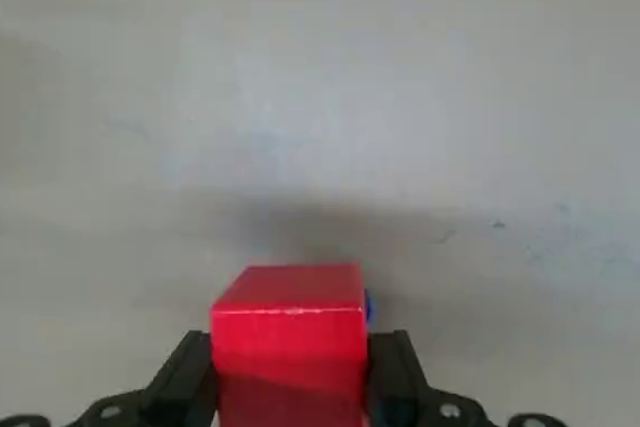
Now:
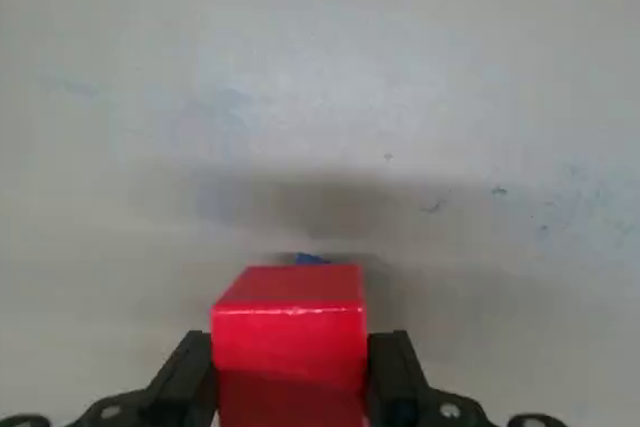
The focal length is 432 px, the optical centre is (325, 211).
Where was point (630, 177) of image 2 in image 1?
[611, 214]
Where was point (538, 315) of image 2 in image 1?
[530, 334]
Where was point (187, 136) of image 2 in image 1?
[224, 168]
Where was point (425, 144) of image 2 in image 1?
[433, 181]
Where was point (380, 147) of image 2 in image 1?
[394, 183]
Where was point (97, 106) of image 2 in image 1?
[146, 139]
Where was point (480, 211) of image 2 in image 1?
[480, 241]
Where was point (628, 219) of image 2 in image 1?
[609, 251]
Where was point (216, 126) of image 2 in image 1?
[250, 160]
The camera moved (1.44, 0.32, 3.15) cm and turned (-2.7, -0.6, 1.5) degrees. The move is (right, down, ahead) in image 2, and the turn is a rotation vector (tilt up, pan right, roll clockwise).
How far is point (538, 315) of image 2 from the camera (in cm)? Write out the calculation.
Match in image 1: (530, 334)
Lens distortion: small
With the camera's turn undone = (530, 334) rotated by (2.7, 0.6, -1.5) degrees = (536, 307)
Parallax in y = 307 - 315 = -8 px, too small to triangulate
Estimated depth ≈ 23.7 cm
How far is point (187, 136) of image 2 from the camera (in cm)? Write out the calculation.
Match in image 1: (224, 168)
Lens distortion: small
With the camera's turn undone = (224, 168) rotated by (2.7, 0.6, -1.5) degrees = (227, 150)
Parallax in x = 227 - 187 = 40 px
Pixels from centre = 227 - 325 = -98 px
Depth = (focal length · move right - pixels from centre · move ahead) / parallax = (432 · 1.44 - (-98) · 3.15) / 40 = (622.08 - (-308.7)) / 40 = 930.78 / 40 = 23.3 cm
